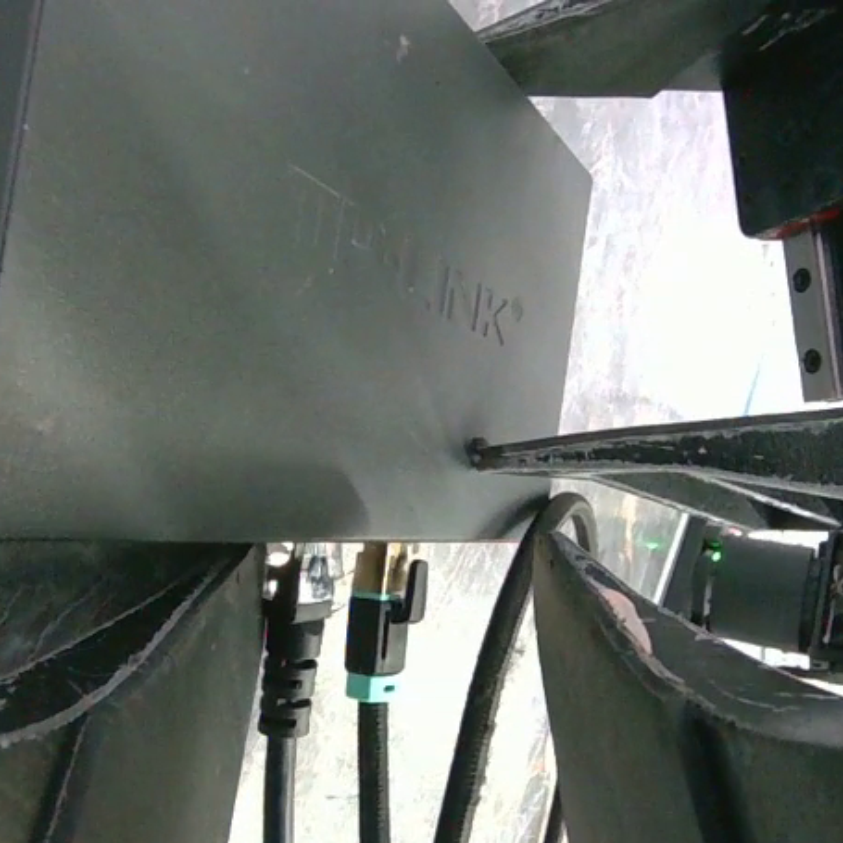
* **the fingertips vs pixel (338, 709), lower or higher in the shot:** higher
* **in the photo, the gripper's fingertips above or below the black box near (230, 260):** below
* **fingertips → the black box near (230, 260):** 6.5 cm
